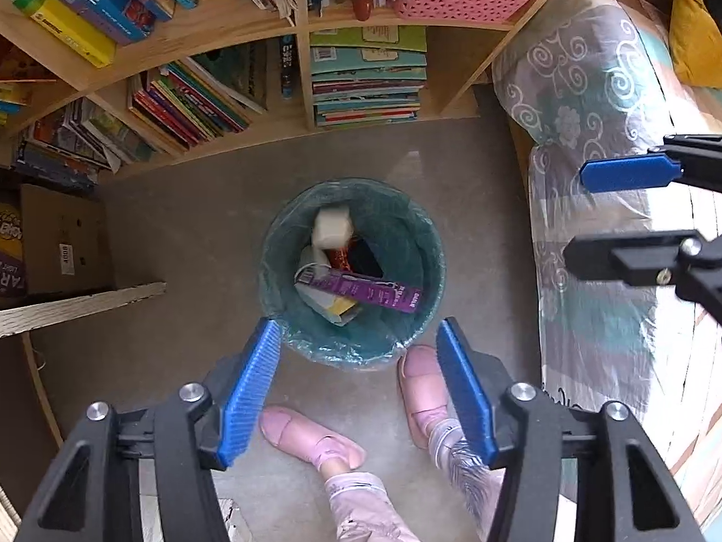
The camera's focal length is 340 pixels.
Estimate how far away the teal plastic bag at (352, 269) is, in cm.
43.5
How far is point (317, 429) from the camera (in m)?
0.65
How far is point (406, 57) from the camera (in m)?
0.49
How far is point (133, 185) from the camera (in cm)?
64.7
